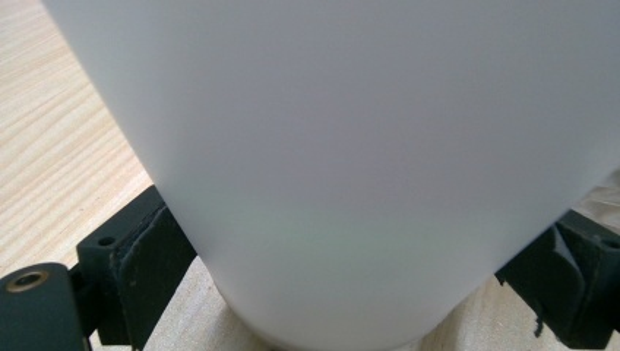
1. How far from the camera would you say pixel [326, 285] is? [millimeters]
60 mm.
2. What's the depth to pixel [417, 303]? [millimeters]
68 mm.
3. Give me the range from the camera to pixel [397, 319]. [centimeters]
7.3 cm.
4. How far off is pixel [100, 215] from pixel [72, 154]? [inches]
1.8 in.
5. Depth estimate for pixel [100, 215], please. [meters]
0.132 m.
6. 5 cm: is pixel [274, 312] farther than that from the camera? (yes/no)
Yes.
